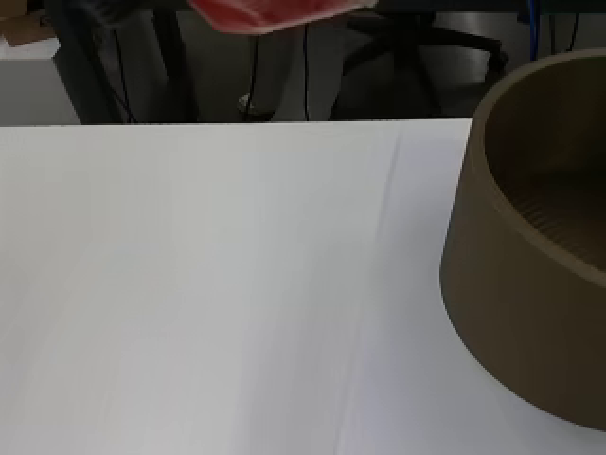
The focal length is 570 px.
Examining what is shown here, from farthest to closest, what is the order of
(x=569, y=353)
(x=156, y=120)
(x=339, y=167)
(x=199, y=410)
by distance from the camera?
1. (x=156, y=120)
2. (x=339, y=167)
3. (x=199, y=410)
4. (x=569, y=353)

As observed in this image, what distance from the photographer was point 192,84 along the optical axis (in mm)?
1895

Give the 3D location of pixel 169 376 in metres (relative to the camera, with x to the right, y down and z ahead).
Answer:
(-0.098, 0.107, 0.414)

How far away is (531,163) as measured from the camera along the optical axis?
38.0cm

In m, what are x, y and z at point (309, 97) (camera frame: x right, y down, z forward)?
(0.011, -0.364, 1.610)

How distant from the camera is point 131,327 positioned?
0.442 m

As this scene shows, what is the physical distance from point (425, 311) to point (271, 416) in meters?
0.129

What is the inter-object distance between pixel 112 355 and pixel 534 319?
0.298 m

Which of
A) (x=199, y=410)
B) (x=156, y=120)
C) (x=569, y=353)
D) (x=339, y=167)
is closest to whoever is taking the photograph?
(x=569, y=353)

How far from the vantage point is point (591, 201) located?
0.390 metres

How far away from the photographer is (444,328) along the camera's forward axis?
13.61 inches

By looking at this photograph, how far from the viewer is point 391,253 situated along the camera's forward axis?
0.373m

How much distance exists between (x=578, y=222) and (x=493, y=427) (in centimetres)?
15.8

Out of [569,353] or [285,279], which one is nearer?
[569,353]

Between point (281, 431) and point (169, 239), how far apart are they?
7.67 inches

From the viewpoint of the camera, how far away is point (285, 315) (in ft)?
1.449

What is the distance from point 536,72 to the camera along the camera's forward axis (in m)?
0.323

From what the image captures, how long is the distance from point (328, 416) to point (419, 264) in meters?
0.121

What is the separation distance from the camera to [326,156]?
0.552 metres

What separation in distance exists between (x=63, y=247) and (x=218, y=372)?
18.7 centimetres

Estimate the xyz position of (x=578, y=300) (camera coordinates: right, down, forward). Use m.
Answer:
(0.116, 0.031, 0.246)

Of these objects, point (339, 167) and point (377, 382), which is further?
point (339, 167)

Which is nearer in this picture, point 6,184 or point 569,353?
point 569,353
